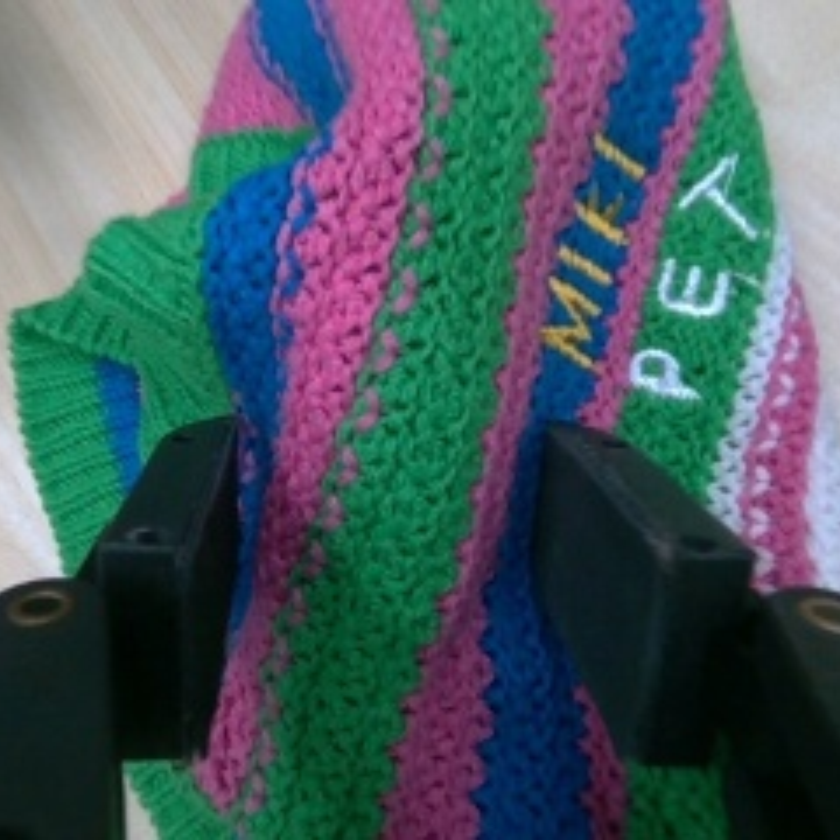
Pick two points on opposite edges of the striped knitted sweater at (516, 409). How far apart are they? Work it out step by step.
Actual size ≈ 11.5 cm
Endpoints: (60, 538), (811, 326)
Apparent size = √((811 − 60)² + (538 − 326)²) = 780 px
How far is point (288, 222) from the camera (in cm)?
8.6
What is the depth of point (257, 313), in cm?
8.9
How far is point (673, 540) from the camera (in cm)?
6.5
